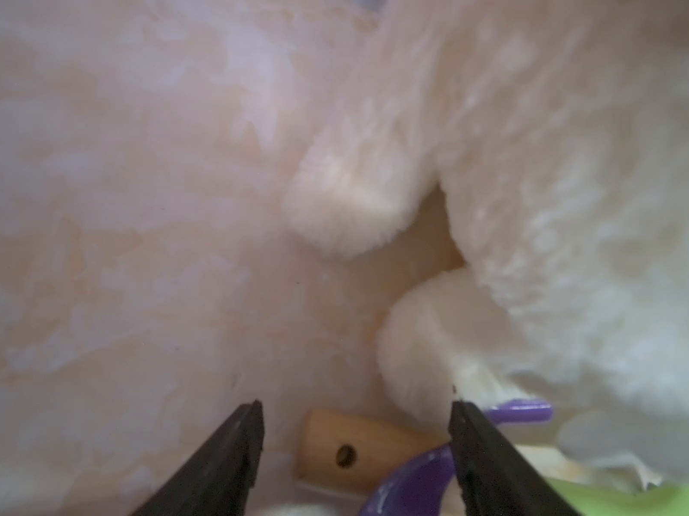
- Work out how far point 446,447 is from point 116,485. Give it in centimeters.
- 11.2 cm
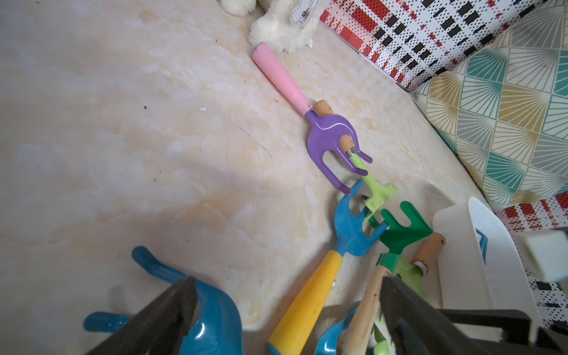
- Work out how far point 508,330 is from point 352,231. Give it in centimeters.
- 14.7 cm
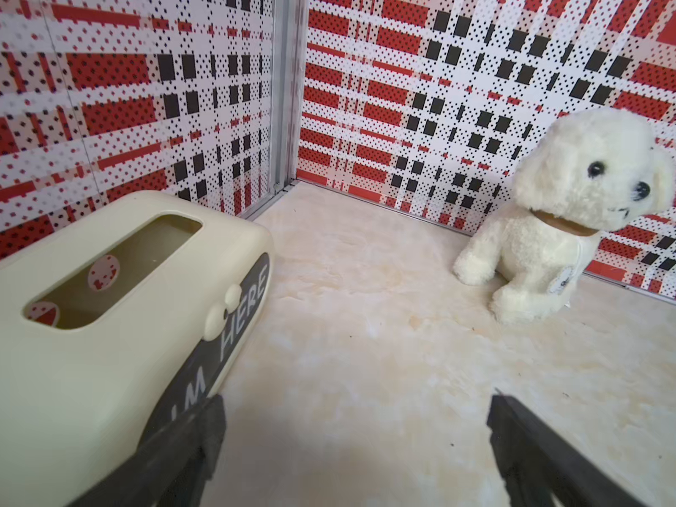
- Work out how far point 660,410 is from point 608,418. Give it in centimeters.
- 7.4 cm
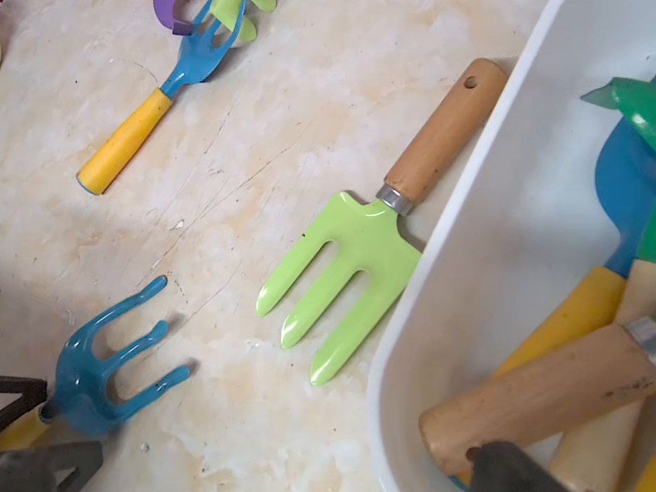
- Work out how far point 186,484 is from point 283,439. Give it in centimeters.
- 6.8 cm
